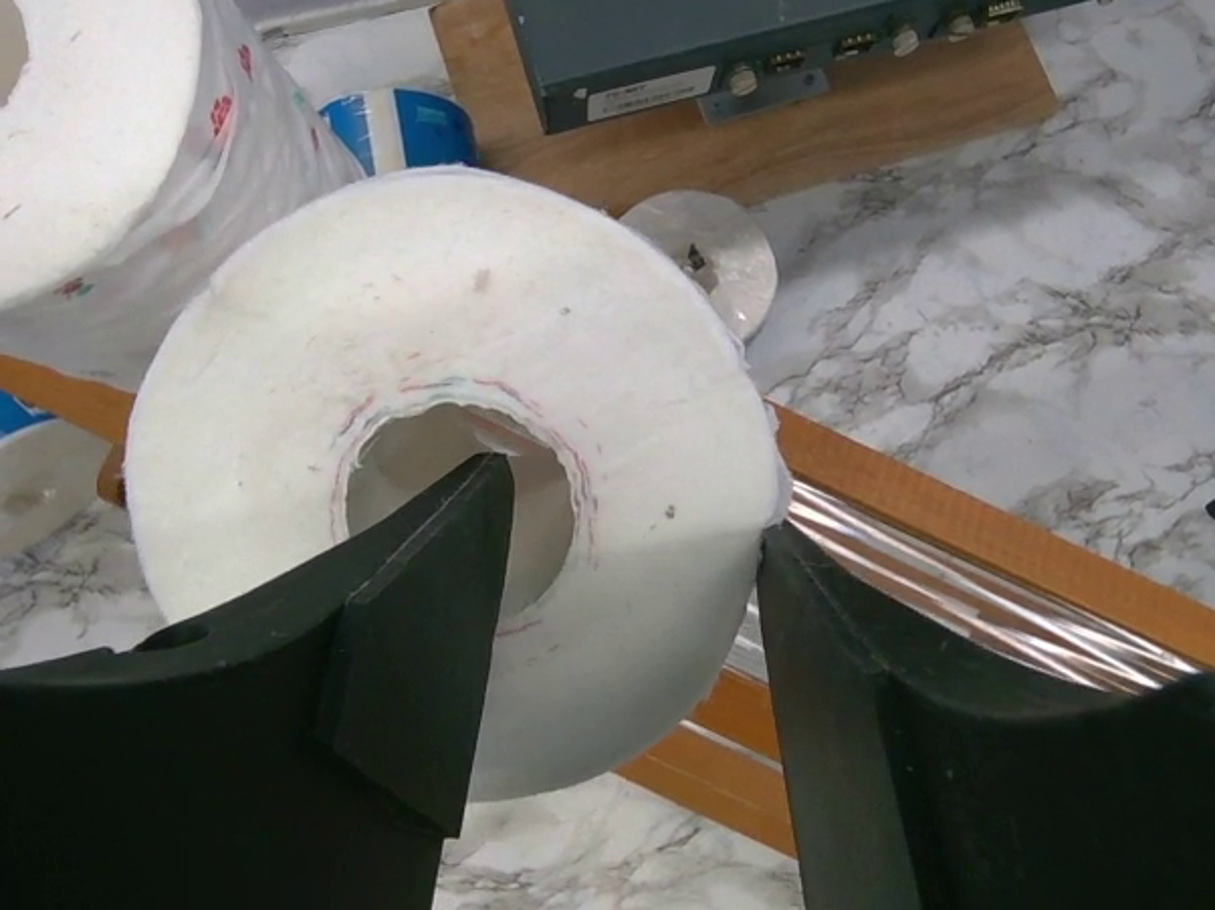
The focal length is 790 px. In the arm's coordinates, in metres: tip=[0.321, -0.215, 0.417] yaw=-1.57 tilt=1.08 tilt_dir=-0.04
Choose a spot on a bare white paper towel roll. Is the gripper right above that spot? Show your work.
Bare white paper towel roll: at (424, 319)
Where the gripper would land: (617, 534)
Offset right in the picture: about -0.033 m
Offset up in the picture: about 0.033 m
Picture right, in the arm's axes = (cos(yaw), sin(yaw)) = (cos(-1.57), sin(-1.57)) = (0.001, -1.000)
Picture up, in the arm's axes = (-sin(yaw), cos(yaw)) = (1.000, 0.001)
Move = offset right * picture right + offset up * picture up = -0.033 * (0.001, -1.000) + 0.033 * (1.000, 0.001) = (0.033, 0.033) m
New position = tip + move = (0.321, -0.215) + (0.033, 0.033) = (0.354, -0.182) m
Length of the move = sqrt(0.033^2 + 0.033^2) = 0.047 m
Lined up (within 0.02 m)? 0.047 >= 0.02, so no
